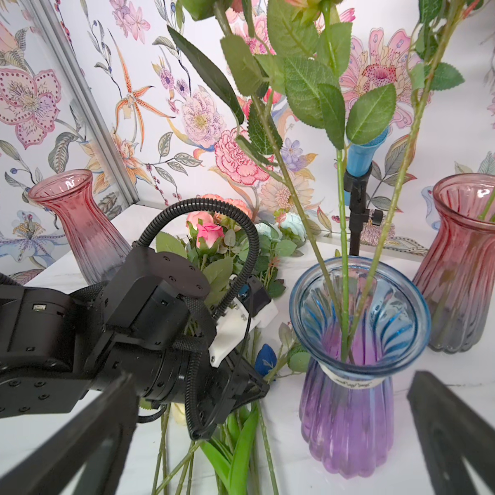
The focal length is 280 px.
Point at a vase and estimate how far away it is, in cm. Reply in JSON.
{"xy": [397, 317], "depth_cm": 22.0}
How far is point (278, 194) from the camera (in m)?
0.628
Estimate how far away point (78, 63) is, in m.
0.674
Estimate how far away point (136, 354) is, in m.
0.225
